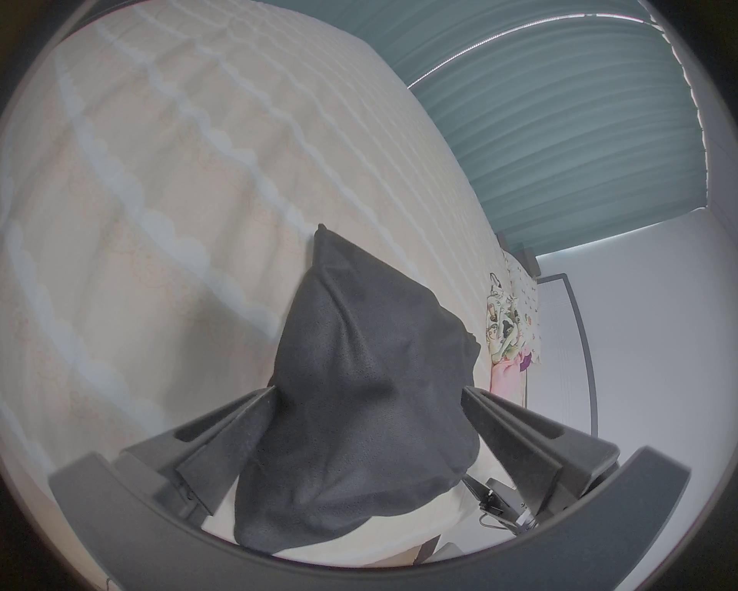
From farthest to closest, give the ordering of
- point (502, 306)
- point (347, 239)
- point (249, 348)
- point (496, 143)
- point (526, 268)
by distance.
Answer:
point (526, 268) → point (496, 143) → point (502, 306) → point (347, 239) → point (249, 348)

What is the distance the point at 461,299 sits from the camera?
366mm

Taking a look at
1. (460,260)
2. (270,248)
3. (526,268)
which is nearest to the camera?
(270,248)

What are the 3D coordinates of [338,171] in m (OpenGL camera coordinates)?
(-0.030, 0.129, -0.187)

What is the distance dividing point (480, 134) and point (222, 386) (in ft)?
5.425

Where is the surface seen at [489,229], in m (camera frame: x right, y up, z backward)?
(0.730, 0.393, -1.049)

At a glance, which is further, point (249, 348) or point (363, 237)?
point (363, 237)

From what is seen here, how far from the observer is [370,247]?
0.197 meters

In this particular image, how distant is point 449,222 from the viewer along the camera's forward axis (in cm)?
42.1

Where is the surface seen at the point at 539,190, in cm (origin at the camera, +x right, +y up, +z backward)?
(127.6, 78.0, -108.6)

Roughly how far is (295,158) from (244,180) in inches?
2.29

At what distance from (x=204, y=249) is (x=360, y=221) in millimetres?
143

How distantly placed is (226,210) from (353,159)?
16.8cm

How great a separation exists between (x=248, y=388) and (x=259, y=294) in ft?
0.179

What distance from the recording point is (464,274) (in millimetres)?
412

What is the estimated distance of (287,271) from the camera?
129 millimetres

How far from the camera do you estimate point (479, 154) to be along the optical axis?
1.095 m

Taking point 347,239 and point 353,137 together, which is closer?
point 347,239

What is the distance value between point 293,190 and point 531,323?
4.265 feet

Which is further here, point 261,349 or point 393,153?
point 393,153

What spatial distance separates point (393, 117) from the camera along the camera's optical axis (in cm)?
36.2

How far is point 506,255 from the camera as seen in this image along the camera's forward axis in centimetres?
125.3

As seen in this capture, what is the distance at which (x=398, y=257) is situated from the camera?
0.230m
